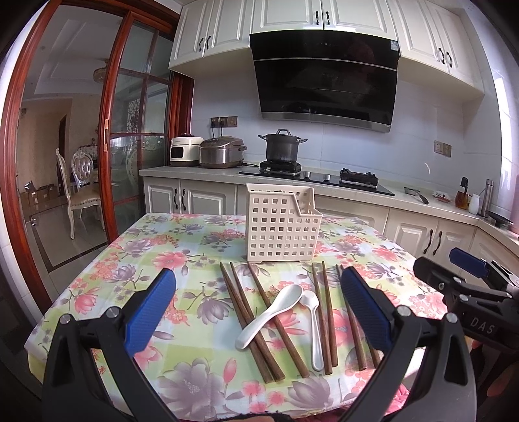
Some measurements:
Prompt: Would a 3.1 inches slot accommodate the white slotted basket widthwise? Yes or no?
Response: No.

Prompt: What distance is the brown wooden chopstick near 325,345 from the camera at (inches)?
Response: Estimated at 8.0 inches.

Prompt: How far does the range hood lie from the point of view of this shot (inches)?
Response: Approximately 38.0 inches.

Prompt: Compare the depth of the white slotted basket and the pot near 282,147; which is closer to the camera?
Response: The white slotted basket.

